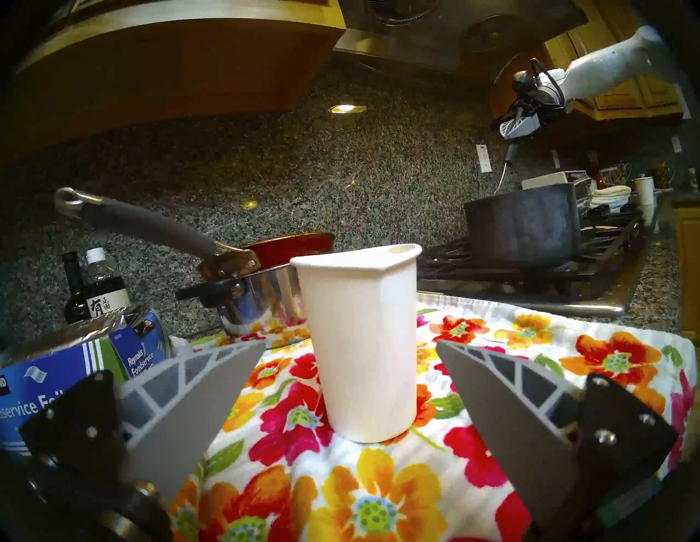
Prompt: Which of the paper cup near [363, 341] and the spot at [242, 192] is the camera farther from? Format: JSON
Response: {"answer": "spot at [242, 192]"}

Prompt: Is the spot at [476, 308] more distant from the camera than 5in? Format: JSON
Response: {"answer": true}

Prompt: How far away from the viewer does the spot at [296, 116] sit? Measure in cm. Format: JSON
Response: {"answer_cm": 62.6}

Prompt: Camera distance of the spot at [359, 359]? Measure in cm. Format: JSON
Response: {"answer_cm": 13.4}

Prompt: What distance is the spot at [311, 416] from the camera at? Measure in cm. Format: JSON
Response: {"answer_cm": 18.2}

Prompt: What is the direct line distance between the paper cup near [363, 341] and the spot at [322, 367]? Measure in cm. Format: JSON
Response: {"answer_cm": 3.7}

